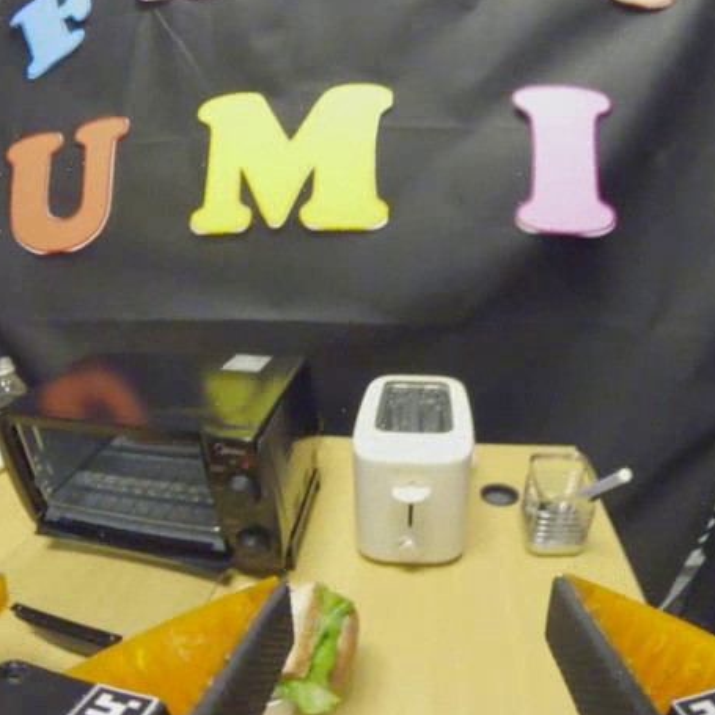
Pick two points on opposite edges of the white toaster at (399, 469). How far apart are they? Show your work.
Real size ~ 10.6 cm
Edges: (354, 469), (470, 469)
Size in the image = 470 - 354 = 116 px
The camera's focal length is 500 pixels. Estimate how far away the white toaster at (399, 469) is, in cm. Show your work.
Distance from the camera = focal length * real size / size in the image = 500 * 10.6 / 116 = 45.7 cm
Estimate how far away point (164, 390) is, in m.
0.505
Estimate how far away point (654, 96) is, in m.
0.637
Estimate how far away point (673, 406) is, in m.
0.835
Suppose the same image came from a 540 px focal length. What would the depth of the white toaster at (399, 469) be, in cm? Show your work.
Distance from the camera = focal length * real size / size in the image = 540 * 10.6 / 116 = 49.3 cm
